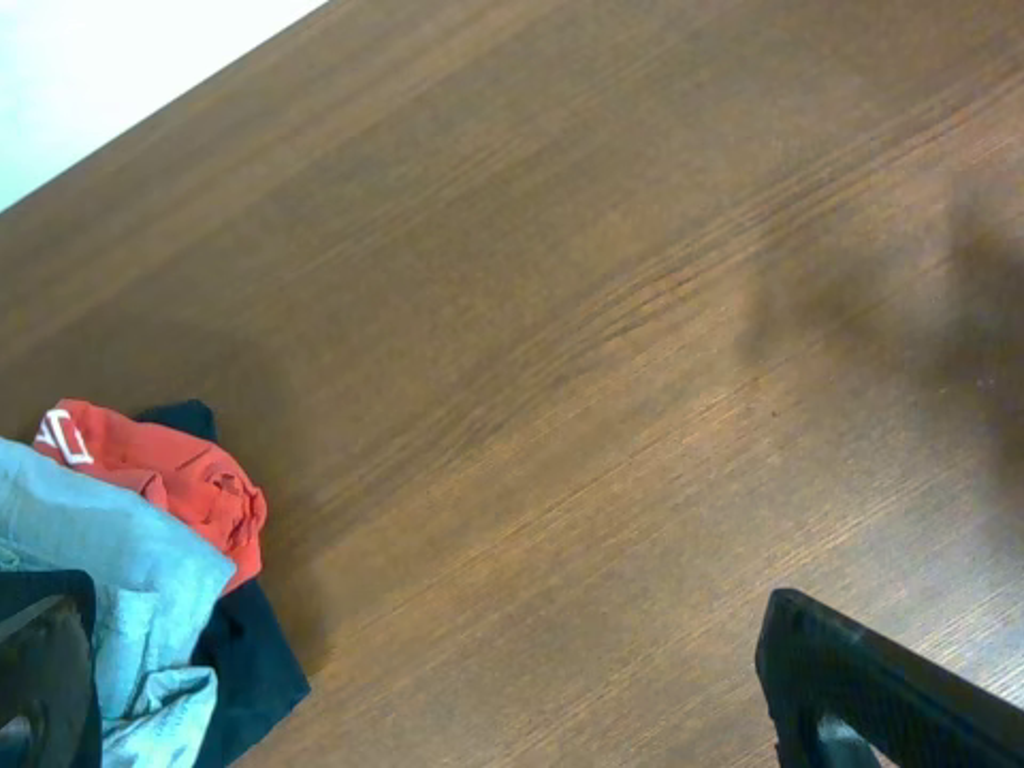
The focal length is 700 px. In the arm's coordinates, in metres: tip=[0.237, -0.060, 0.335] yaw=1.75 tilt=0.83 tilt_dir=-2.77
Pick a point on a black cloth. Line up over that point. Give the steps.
Black cloth: pixel (244, 649)
Where the gripper would land: (546, 640)
Offset right in the picture: about -0.167 m
Offset up in the picture: about -0.006 m
Picture right, in the arm's axes = (cos(yaw), sin(yaw)) = (cos(1.75), sin(1.75)) = (-0.178, 0.984)
Picture up, in the arm's axes = (-sin(yaw), cos(yaw)) = (-0.984, -0.178)
Move = offset right * picture right + offset up * picture up = -0.167 * (-0.178, 0.984) + (-0.006) * (-0.984, -0.178) = (0.036, -0.163) m
Goal = tip + move = (0.237, -0.060) + (0.036, -0.163) = (0.273, -0.223) m
Length of the move = sqrt(0.036^2 + (-0.163)^2) = 0.167 m
Lined up to begin with (within 0.02 m)? 0.167 >= 0.02, so no
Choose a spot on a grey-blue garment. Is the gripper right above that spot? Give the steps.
Grey-blue garment: pixel (58, 521)
Where the gripper would land: (546, 640)
Offset right in the picture: about -0.239 m
Offset up in the picture: about 0.055 m
Picture right, in the arm's axes = (cos(yaw), sin(yaw)) = (cos(1.75), sin(1.75)) = (-0.178, 0.984)
Picture up, in the arm's axes = (-sin(yaw), cos(yaw)) = (-0.984, -0.178)
Move = offset right * picture right + offset up * picture up = -0.239 * (-0.178, 0.984) + 0.055 * (-0.984, -0.178) = (-0.012, -0.245) m
Goal = tip + move = (0.237, -0.060) + (-0.012, -0.245) = (0.225, -0.305) m
Length of the move = sqrt((-0.012)^2 + (-0.245)^2) = 0.245 m
Lined up (within 0.02 m)? 0.245 >= 0.02, so no
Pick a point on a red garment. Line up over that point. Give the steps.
Red garment: pixel (144, 457)
Where the gripper would land: (546, 640)
Offset right in the picture: about -0.242 m
Offset up in the picture: about 0.107 m
Picture right, in the arm's axes = (cos(yaw), sin(yaw)) = (cos(1.75), sin(1.75)) = (-0.178, 0.984)
Picture up, in the arm's axes = (-sin(yaw), cos(yaw)) = (-0.984, -0.178)
Move = offset right * picture right + offset up * picture up = -0.242 * (-0.178, 0.984) + 0.107 * (-0.984, -0.178) = (-0.062, -0.257) m
Goal = tip + move = (0.237, -0.060) + (-0.062, -0.257) = (0.175, -0.317) m
Length of the move = sqrt((-0.062)^2 + (-0.257)^2) = 0.264 m
Lined up to begin with (within 0.02 m)? 0.264 >= 0.02, so no
